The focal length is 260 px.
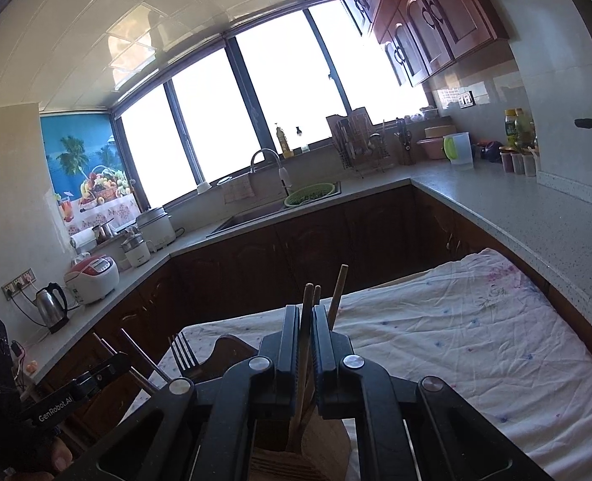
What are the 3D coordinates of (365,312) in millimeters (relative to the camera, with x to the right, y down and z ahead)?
(125, 129, 441)

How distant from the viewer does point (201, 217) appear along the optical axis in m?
1.961

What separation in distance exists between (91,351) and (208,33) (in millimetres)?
2263

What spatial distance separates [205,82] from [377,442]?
2.311m

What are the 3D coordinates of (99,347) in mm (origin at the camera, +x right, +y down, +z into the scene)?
(-860, 457, 807)

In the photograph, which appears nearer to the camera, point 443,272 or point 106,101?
point 443,272

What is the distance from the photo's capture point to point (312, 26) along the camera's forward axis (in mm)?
1470

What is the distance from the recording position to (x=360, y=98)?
64.67 inches

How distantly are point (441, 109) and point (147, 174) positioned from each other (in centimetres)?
253.2

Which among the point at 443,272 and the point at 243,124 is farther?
the point at 243,124

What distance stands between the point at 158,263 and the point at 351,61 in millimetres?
1900

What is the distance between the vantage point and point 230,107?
5.935 feet

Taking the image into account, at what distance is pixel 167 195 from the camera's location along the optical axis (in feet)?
6.990

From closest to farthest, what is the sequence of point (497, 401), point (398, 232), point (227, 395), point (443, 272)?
1. point (227, 395)
2. point (497, 401)
3. point (443, 272)
4. point (398, 232)

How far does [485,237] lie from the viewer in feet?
1.634

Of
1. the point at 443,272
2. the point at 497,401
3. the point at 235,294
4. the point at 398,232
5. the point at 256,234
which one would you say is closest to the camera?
the point at 497,401

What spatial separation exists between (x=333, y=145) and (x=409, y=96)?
0.710m

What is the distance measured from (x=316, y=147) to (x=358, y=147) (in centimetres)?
41.9

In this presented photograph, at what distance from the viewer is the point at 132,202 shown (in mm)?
2020

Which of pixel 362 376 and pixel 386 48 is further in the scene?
pixel 386 48

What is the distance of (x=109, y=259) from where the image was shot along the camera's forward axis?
1.108m

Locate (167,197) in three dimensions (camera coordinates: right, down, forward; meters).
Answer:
(-1.179, -0.393, 2.137)

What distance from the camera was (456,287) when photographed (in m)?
0.394
